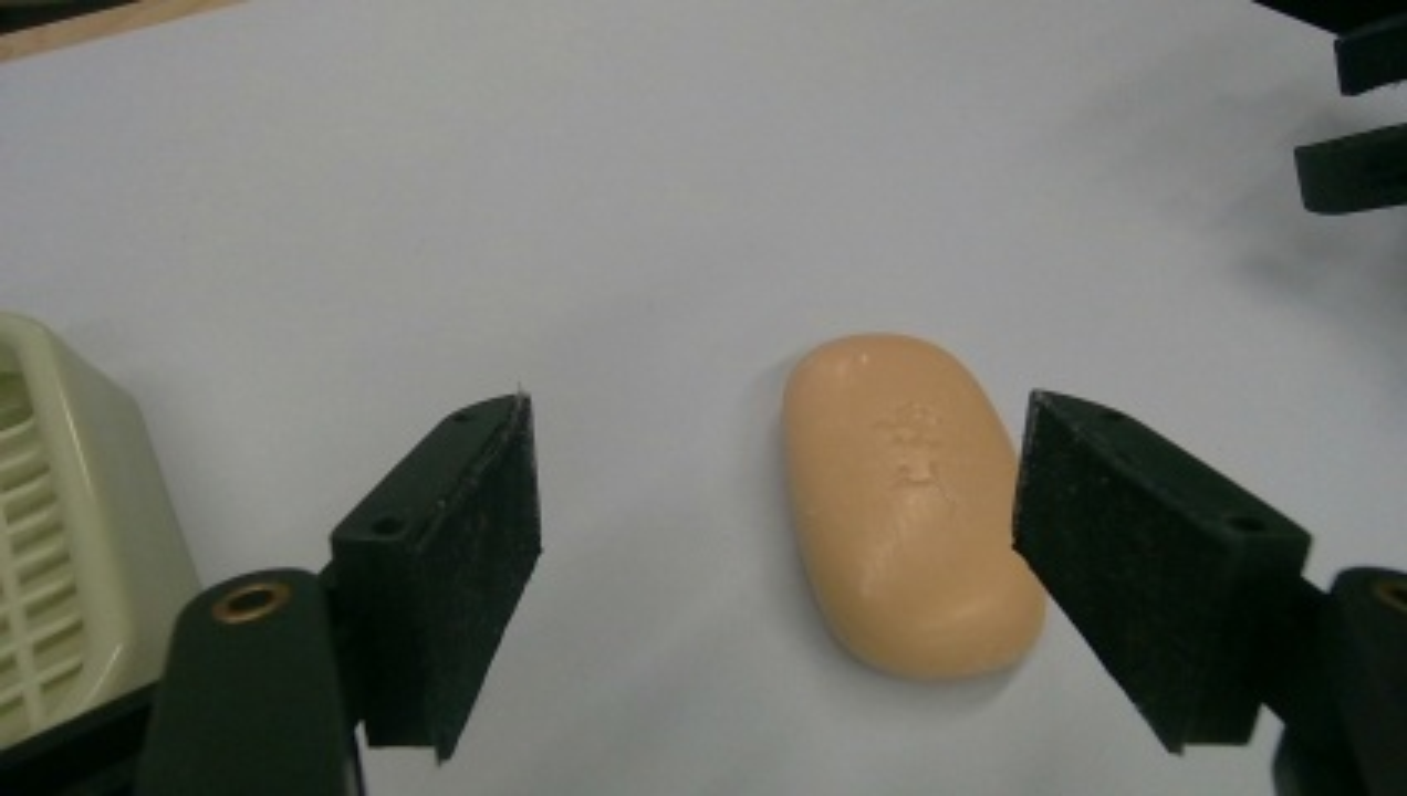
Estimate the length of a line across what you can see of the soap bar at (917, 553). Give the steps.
Physical span ≈ 8.8 cm
Edge pixels: (872, 335), (943, 679)
Apparent span = √((943 − 872)² + (679 − 335)²) = 351 px
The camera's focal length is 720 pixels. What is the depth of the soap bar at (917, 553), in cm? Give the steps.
Depth = focal length × physical span / apparent span = 720 × 8.8 / 351 = 18.1 cm
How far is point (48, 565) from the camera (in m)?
0.158
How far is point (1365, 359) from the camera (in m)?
0.230
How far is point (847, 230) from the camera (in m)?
0.254
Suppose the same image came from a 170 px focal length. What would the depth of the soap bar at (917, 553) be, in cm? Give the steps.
Depth = focal length × physical span / apparent span = 170 × 8.8 / 351 = 4.3 cm
